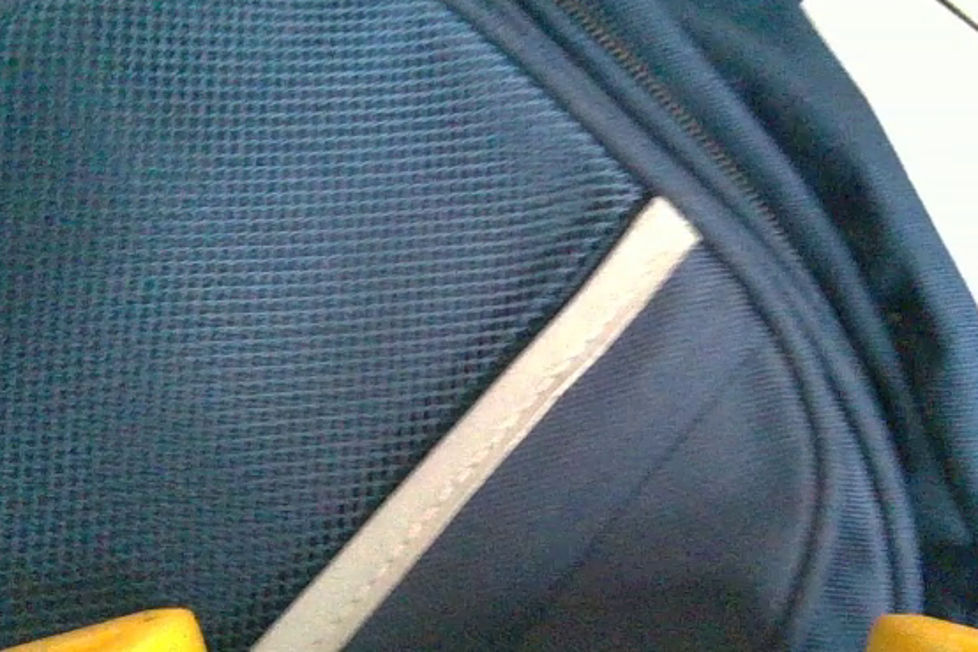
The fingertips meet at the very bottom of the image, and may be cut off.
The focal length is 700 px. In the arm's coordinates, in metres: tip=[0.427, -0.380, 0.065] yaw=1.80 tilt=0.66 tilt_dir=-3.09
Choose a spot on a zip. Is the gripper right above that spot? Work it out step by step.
Zip: pixel (604, 32)
Going straight down, the gripper lands at: (520, 631)
Error right in the image: about 0.014 m
Error up in the image: about 0.103 m
Image right, in the arm's axes = (cos(yaw), sin(yaw)) = (cos(1.80), sin(1.80)) = (-0.227, 0.974)
Image up, in the arm's axes = (-sin(yaw), cos(yaw)) = (-0.974, -0.227)
Move = error right * image right + error up * image up = 0.014 * (-0.227, 0.974) + 0.103 * (-0.974, -0.227) = (-0.103, -0.010) m
Goal = tip + move = (0.427, -0.380) + (-0.103, -0.010) = (0.324, -0.390) m
Length of the move = sqrt((-0.103)^2 + (-0.010)^2) = 0.103 m
Lined up (within 0.02 m)? 0.103 >= 0.02, so no
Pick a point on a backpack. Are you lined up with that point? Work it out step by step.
Backpack: pixel (495, 336)
Going straight down, the gripper lands at: (520, 631)
Error right in the image: about -0.005 m
Error up in the image: about 0.045 m
Image right, in the arm's axes = (cos(yaw), sin(yaw)) = (cos(1.80), sin(1.80)) = (-0.227, 0.974)
Image up, in the arm's axes = (-sin(yaw), cos(yaw)) = (-0.974, -0.227)
Move = error right * image right + error up * image up = -0.005 * (-0.227, 0.974) + 0.045 * (-0.974, -0.227) = (-0.043, -0.015) m
Goal = tip + move = (0.427, -0.380) + (-0.043, -0.015) = (0.384, -0.395) m
Length of the move = sqrt((-0.043)^2 + (-0.015)^2) = 0.046 m
Lined up (within 0.02 m)? 0.046 >= 0.02, so no
